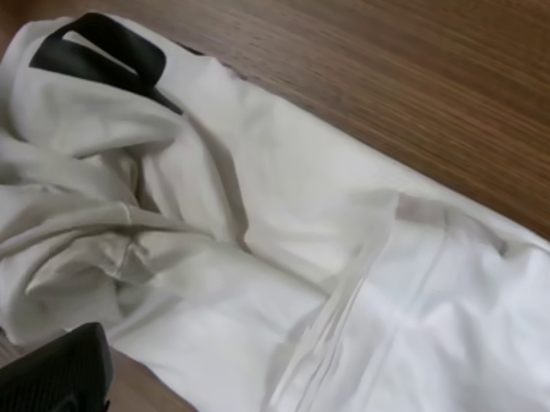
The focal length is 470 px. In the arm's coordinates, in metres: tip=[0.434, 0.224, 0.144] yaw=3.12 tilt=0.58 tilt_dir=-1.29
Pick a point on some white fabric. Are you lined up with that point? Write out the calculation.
White fabric: at (337, 303)
Going straight down, the gripper lands at: (399, 280)
Gap right in the image ~ -0.032 m
Gap up in the image ~ -0.012 m
Image right, in the arm's axes = (cos(yaw), sin(yaw)) = (cos(3.12), sin(3.12)) = (-1.000, 0.022)
Image up, in the arm's axes = (-sin(yaw), cos(yaw)) = (-0.022, -1.000)
Move = gap right * image right + gap up * image up = -0.032 * (-1.000, 0.022) + (-0.012) * (-0.022, -1.000) = (0.032, 0.011) m
Target = tip + move = (0.434, 0.224) + (0.032, 0.011) = (0.466, 0.235) m
Length of the move = sqrt(0.032**2 + 0.011**2) = 0.034 m
Lined up (within 0.02 m)? 0.034 >= 0.02, so no
